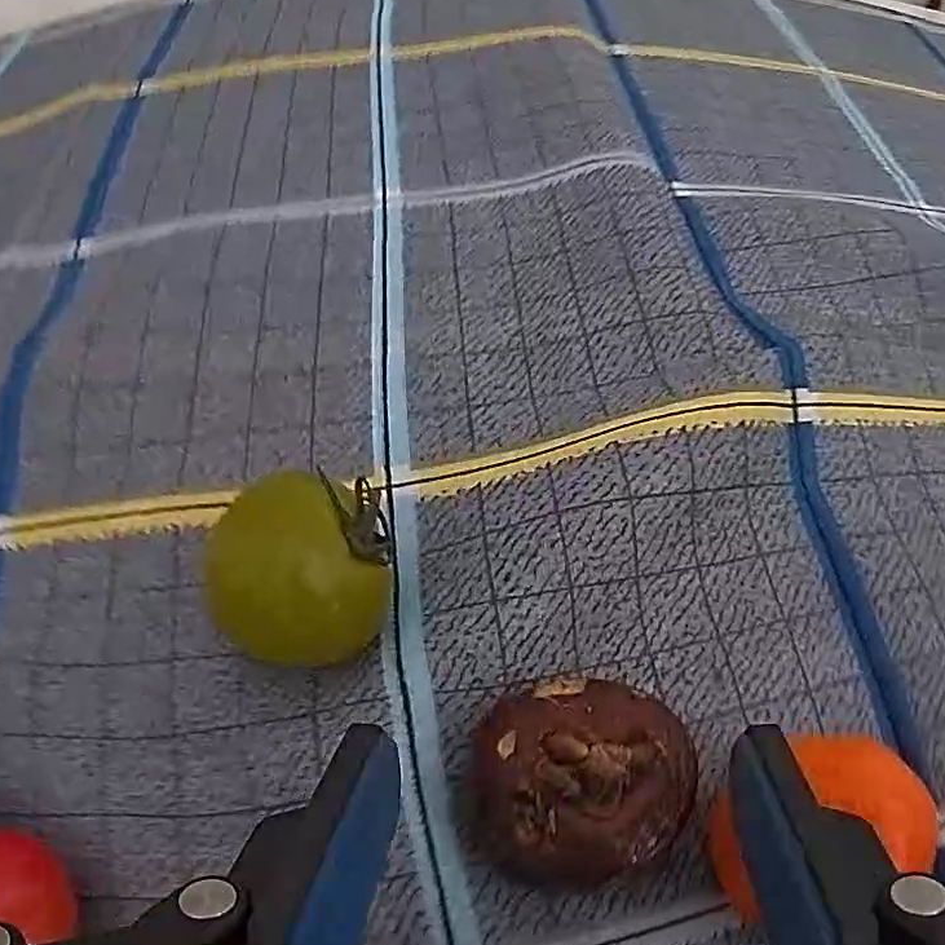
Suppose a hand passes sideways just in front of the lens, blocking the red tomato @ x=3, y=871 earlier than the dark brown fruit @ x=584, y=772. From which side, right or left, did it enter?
left
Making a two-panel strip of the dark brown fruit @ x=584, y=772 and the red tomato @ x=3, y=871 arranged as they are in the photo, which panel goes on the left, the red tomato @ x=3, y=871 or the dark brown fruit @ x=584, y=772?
the red tomato
